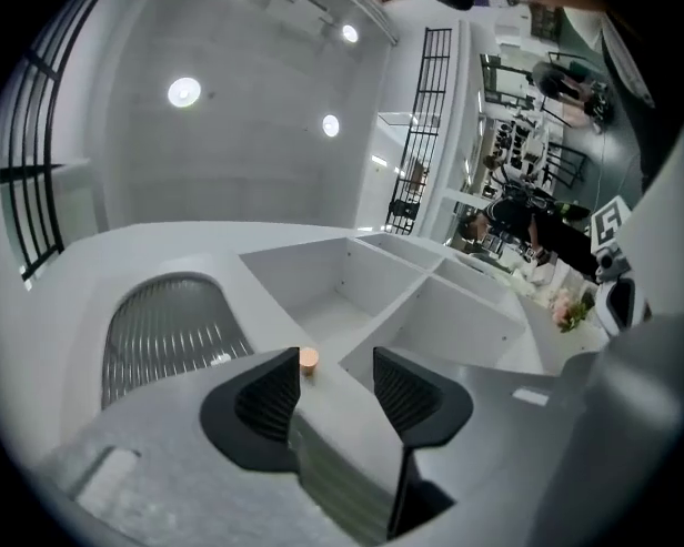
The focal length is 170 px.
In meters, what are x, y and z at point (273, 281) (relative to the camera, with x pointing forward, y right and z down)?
(0.468, -0.199, 0.023)

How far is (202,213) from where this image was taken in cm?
332.4

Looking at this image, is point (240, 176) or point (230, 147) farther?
point (240, 176)

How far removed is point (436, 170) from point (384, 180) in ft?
10.031

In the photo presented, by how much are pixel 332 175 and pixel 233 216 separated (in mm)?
3324

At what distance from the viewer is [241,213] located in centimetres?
398.9

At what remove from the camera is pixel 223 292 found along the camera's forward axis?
0.705 ft

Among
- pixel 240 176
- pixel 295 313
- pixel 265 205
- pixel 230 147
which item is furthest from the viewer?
pixel 265 205

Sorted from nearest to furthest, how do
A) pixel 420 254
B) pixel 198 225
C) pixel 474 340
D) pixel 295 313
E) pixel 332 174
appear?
pixel 474 340, pixel 295 313, pixel 420 254, pixel 198 225, pixel 332 174

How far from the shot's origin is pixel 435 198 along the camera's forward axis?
358.0cm

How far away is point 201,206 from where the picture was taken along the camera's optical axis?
3.232m

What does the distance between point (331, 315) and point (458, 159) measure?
16.888ft

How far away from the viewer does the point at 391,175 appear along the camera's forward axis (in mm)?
6214

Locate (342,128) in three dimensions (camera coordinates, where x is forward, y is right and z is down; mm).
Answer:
(4260, 23, -4593)

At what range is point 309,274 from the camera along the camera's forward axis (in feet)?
1.851

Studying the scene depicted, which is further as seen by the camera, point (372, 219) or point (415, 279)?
point (372, 219)

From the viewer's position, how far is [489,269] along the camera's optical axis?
1558mm

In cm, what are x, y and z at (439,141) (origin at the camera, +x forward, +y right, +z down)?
(306.0, 236.2, -318.8)

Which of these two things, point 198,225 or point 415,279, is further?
point 198,225

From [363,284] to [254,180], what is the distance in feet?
15.459

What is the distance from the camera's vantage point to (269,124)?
10.472ft

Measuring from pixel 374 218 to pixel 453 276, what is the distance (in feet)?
21.476

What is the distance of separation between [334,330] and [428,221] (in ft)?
14.073
